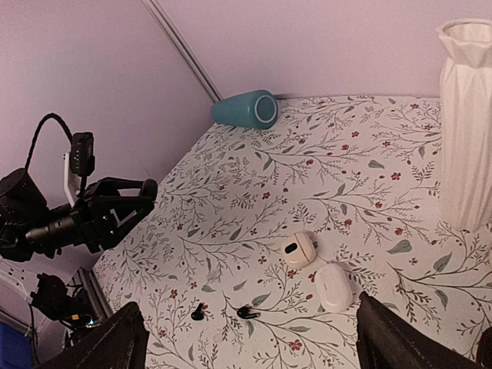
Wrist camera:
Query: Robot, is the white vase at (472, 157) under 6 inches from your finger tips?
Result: no
